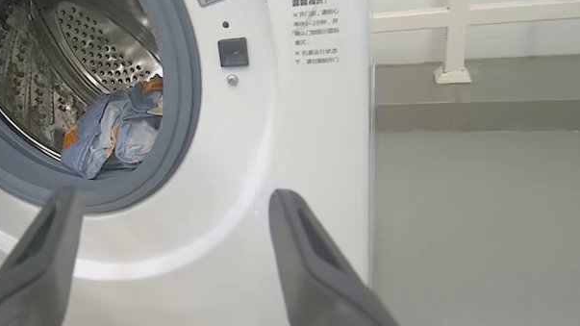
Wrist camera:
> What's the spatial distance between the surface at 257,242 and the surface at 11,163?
I'd say 11.9 inches.
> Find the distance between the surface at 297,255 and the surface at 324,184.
Close to 12.0 inches.
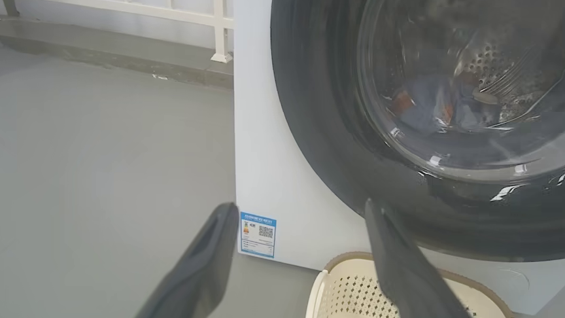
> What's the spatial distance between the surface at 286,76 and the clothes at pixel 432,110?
I'd say 8.8 inches.
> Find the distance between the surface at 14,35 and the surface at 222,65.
Close to 35.0 inches.
